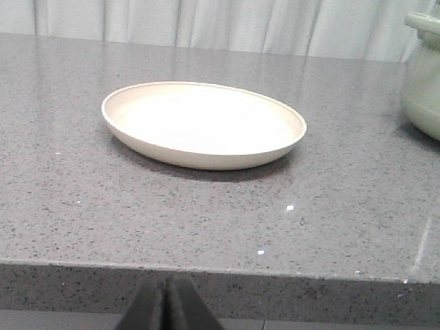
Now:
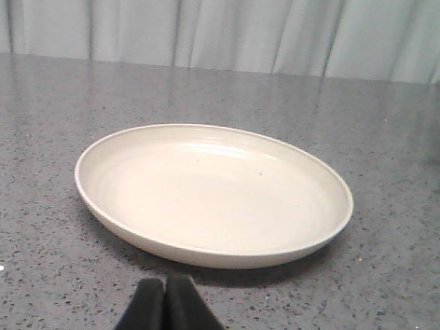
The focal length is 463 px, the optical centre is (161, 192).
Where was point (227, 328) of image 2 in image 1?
[210, 200]
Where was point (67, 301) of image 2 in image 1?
[101, 185]
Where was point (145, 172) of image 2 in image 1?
[153, 116]
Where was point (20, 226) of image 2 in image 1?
[62, 145]
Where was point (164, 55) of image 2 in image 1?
[167, 38]
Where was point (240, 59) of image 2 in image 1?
[234, 40]
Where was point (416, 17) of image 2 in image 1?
[386, 3]
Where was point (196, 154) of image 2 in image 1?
[192, 105]
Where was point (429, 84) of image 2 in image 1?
[398, 62]
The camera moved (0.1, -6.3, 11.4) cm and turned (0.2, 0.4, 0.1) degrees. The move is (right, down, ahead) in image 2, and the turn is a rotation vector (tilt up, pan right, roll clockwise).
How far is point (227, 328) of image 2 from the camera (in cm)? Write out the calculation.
In image 1: (210, 200)
Lens distortion: small
With the camera's turn undone = (210, 200) rotated by (-0.2, -0.4, -0.1) degrees = (207, 202)
Disparity in y = 202 - 328 = -126 px
Pixels from centre = 202 - 192 = 10 px
Depth = (focal length · move down - pixels from centre · move ahead) / disparity = (463 · (-6.3) - 10 · 11.4) / (-126) = (-2916.9 - 114) / (-126) = -3030.9 / (-126) = 24.1 cm
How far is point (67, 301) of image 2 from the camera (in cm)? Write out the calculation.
In image 1: (101, 185)
Lens distortion: small
With the camera's turn undone = (101, 185) rotated by (-0.2, -0.4, -0.1) degrees = (98, 187)
Disparity in y = 187 - 301 = -114 px
Pixels from centre = 187 - 192 = -5 px
Depth = (focal length · move down - pixels from centre · move ahead) / disparity = (463 · (-6.3) - (-5) · 11.4) / (-114) = (-2916.9 - (-57)) / (-114) = -2859.9 / (-114) = 25.1 cm
